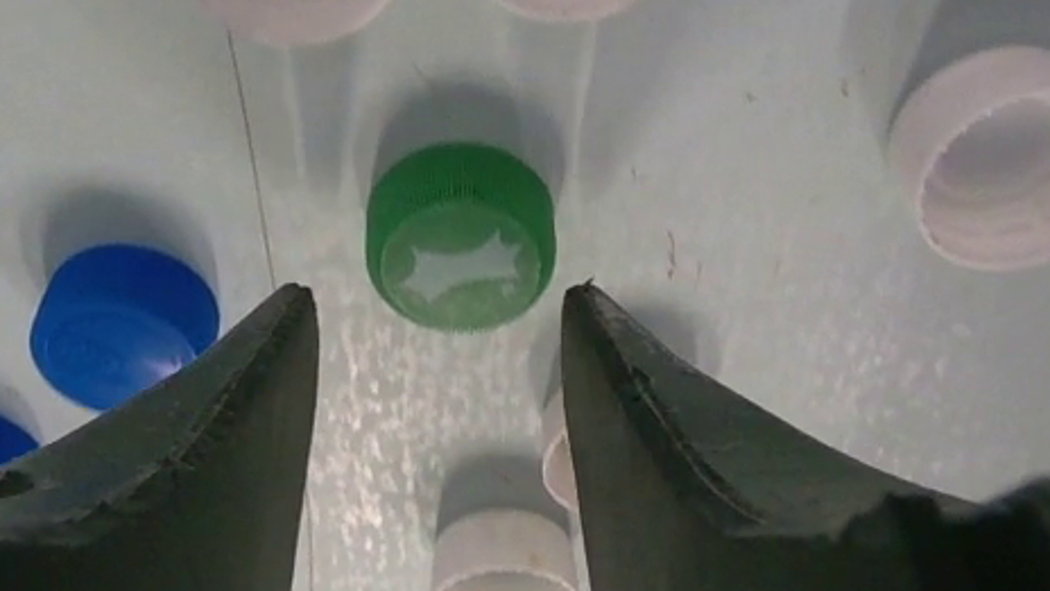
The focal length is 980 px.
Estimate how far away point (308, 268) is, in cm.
16.6
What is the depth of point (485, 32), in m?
0.141
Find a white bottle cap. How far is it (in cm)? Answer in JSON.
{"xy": [1014, 150], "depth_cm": 14.5}
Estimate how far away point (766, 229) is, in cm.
16.0
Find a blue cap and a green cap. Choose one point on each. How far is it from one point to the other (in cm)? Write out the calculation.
Blue cap: pixel (130, 309), depth ≈ 16.0 cm
Green cap: pixel (462, 247), depth ≈ 14.9 cm
Offset across the image ≈ 5.5 cm
Depth offset = 16.0 - 14.9 = 1.1 cm
Straight-line distance = √(offset across the image² + depth offset²) = √(5.5² + 1.1²) = 5.6 cm
